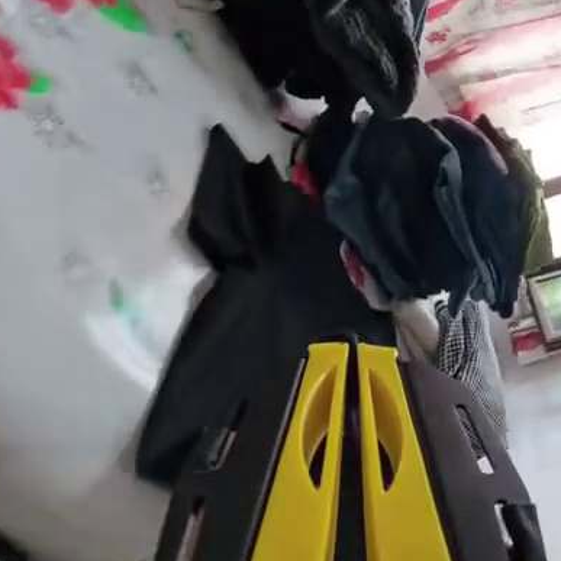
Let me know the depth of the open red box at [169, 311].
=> no open red box in view
what is distance of the point at [196, 306] to the camera
=> 19.1 in
I'd like to know which is nearer the camera: the point at [154, 5] or the point at [554, 455].
=> the point at [154, 5]
Can the camera see the shirt right now? True or false?
=> true
